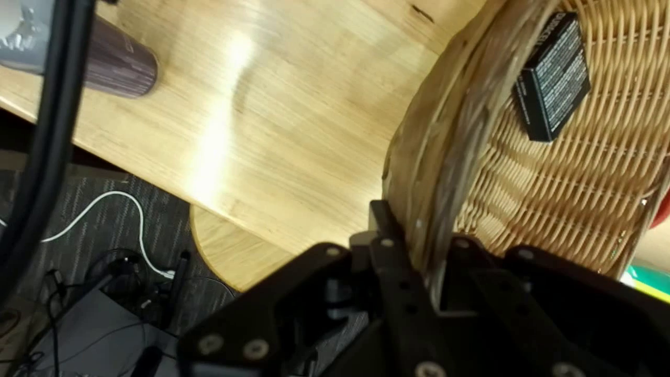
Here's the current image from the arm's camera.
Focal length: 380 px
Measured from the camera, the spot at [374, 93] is 36.7 centimeters away.
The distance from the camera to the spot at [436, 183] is 12.2 centimeters.
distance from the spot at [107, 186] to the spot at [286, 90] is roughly 120.4 centimeters
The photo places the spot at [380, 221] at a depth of 15.0 centimeters.
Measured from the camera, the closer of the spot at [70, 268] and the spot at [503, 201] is the spot at [503, 201].
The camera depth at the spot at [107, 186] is 130.8 centimeters.
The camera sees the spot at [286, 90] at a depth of 35.7 centimeters.
